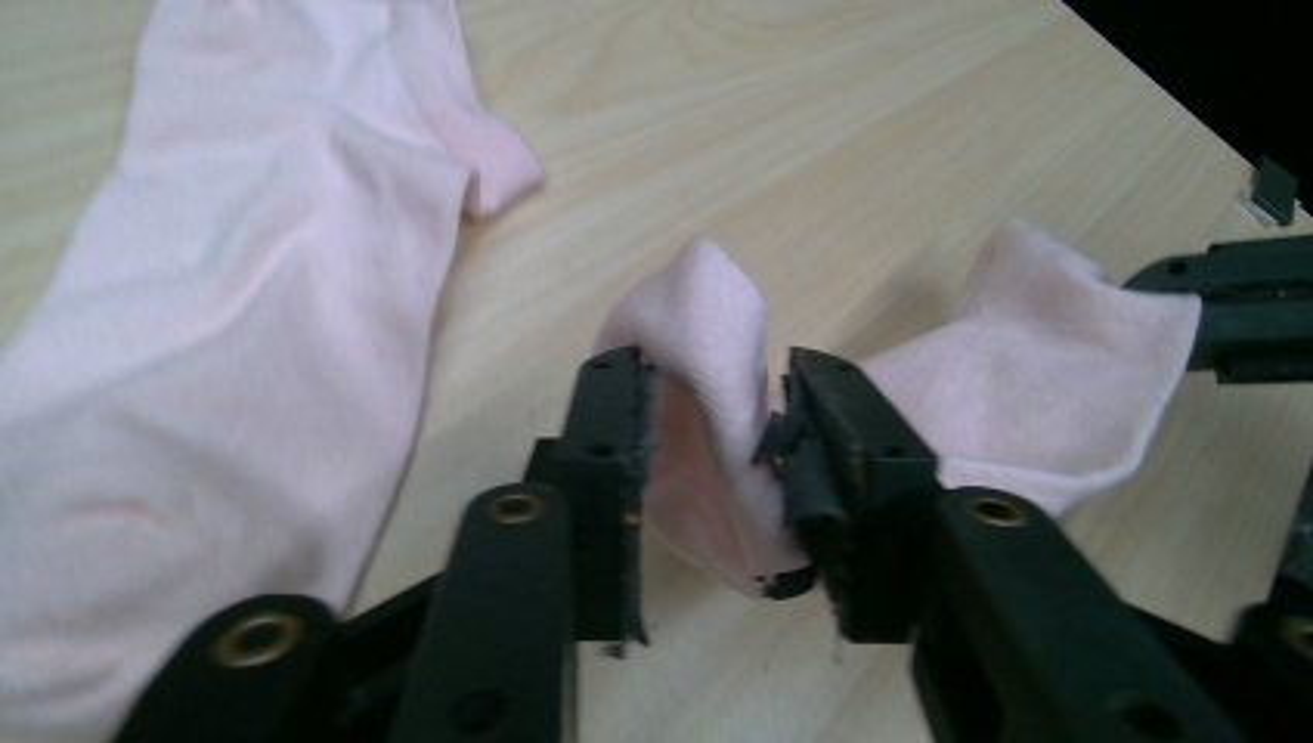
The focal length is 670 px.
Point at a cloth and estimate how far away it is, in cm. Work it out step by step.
Location: (215, 357)
Endpoints: (51, 289), (409, 445)
Apparent size = √((409 − 51)² + (445 − 289)²) = 391 px
True size ≈ 7.6 cm
Depth = focal length × true size / apparent size = 670 × 7.6 / 391 = 13.0 cm
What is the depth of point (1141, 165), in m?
0.296
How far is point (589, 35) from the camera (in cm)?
21.8
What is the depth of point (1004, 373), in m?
0.121
